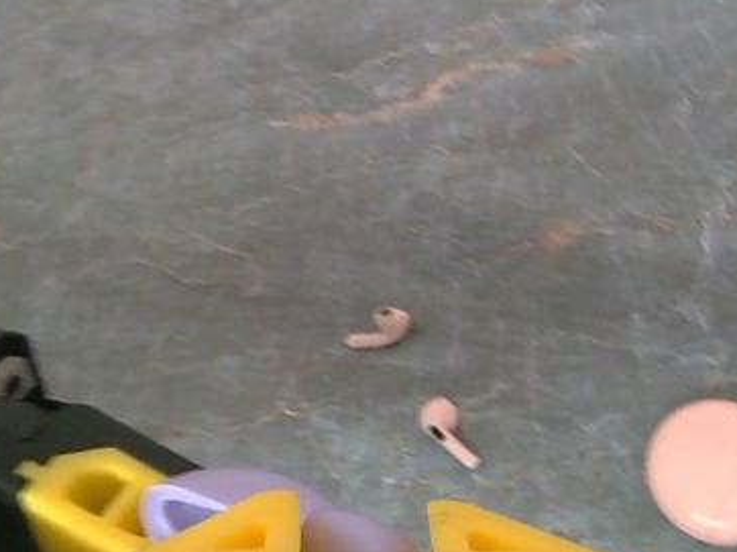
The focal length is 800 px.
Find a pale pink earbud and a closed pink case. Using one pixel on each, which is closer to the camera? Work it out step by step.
Pale pink earbud: at (393, 328), depth ≈ 36.1 cm
Closed pink case: at (723, 471), depth ≈ 27.1 cm
Depths: 27.1 < 36.1
Answer: closed pink case
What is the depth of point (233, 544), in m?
0.079
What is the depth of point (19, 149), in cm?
55.3
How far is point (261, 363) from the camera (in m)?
0.393
